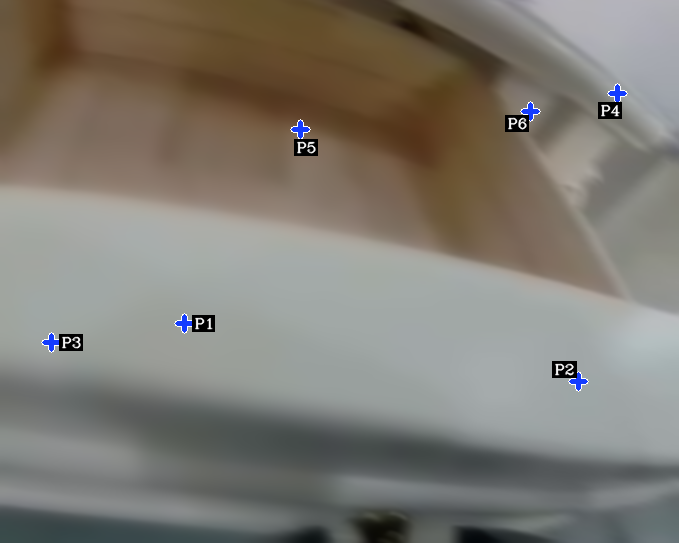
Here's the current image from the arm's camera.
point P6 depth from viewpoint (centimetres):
31
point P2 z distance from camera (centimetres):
6
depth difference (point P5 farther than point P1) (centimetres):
23
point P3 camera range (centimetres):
4
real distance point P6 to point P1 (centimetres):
35
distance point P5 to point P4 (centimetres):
23
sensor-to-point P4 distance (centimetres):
24
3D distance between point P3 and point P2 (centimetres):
8
